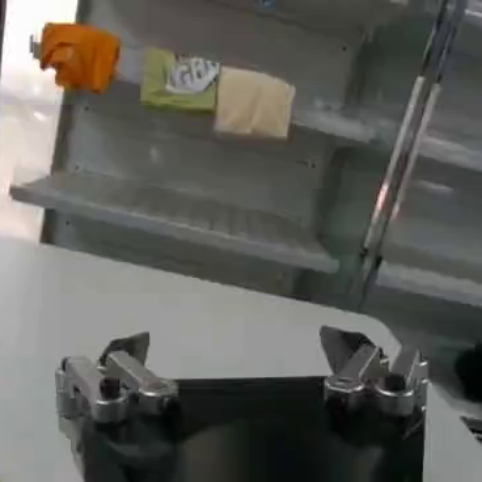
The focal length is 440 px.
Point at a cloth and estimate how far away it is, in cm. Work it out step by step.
Pixel: (79, 49)
Edges: (40, 50), (115, 63)
Size in pixels = √((115 - 40)² + (63 - 50)²) = 76 px
Actual size ≈ 18.9 cm
Distance from the camera = focal length × actual size / size in pixels = 440 × 18.9 / 76 = 109.4 cm
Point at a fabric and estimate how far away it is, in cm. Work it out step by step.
Pixel: (180, 76)
Edges: (144, 76), (215, 84)
Size in pixels = √((215 - 144)² + (84 - 76)²) = 71 px
Actual size ≈ 17.8 cm
Distance from the camera = focal length × actual size / size in pixels = 440 × 17.8 / 71 = 110.3 cm
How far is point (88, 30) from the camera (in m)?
1.048
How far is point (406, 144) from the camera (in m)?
1.003
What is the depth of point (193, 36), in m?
1.419
